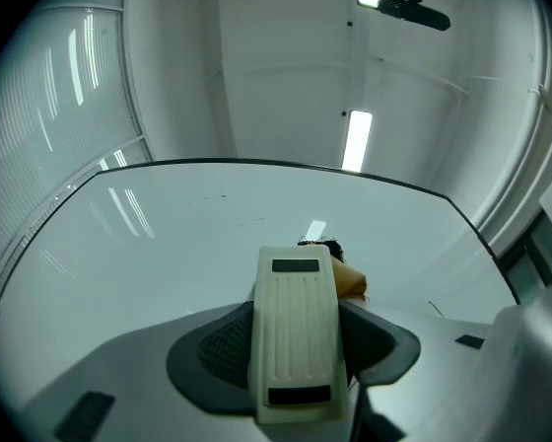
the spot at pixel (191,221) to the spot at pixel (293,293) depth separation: 77 mm
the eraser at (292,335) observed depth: 70 mm
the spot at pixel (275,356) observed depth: 64 mm
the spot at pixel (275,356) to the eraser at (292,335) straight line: 15 mm
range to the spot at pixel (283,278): 88 mm
